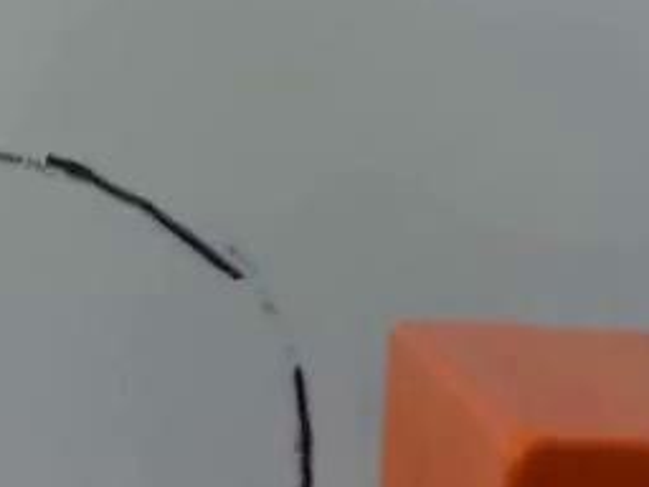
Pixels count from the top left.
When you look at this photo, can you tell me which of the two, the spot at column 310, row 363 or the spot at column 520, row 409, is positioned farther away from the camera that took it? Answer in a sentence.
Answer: The spot at column 310, row 363 is the farther one.
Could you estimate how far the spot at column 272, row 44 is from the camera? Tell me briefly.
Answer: Looks like 12.4 in.
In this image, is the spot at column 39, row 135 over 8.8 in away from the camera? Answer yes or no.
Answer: Yes.
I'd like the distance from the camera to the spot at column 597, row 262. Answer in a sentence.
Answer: It's 12.3 in away.
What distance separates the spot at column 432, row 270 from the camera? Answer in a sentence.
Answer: The depth is 12.2 in.
